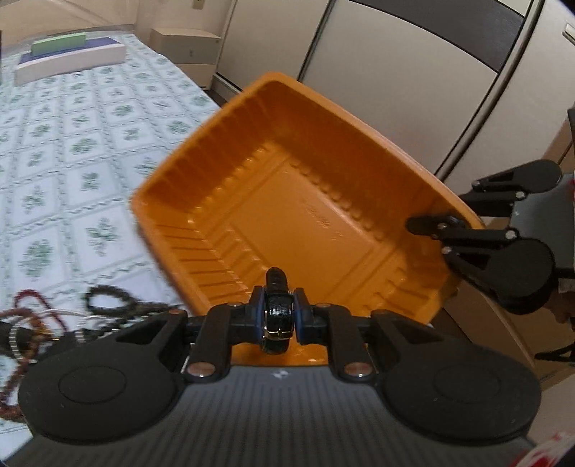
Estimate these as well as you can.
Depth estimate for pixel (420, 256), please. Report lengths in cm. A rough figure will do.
22

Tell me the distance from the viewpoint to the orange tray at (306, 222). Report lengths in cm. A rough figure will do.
27

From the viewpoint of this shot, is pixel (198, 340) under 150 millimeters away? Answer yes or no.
yes

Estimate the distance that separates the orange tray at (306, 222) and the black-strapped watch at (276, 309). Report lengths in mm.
155

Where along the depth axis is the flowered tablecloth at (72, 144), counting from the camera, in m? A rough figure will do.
0.31

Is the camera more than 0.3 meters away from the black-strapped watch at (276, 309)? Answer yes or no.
no

